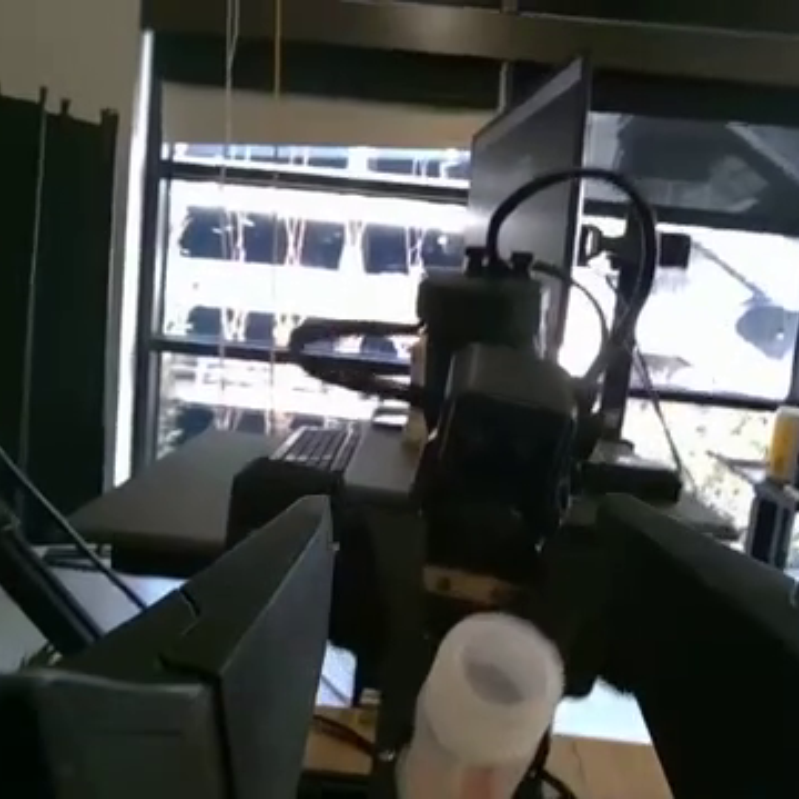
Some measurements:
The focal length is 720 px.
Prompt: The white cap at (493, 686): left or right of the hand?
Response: Right.

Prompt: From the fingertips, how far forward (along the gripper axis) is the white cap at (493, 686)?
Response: Around 5.5 cm forward.

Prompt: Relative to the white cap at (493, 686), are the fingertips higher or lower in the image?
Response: In the image, the fingertips appear higher than the white cap at (493, 686).

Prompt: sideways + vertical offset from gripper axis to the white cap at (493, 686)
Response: Move the gripper 1.2 cm right and 8.2 cm down.

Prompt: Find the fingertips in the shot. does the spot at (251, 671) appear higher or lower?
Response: In the shot, the spot at (251, 671) appears lower than the fingertips.

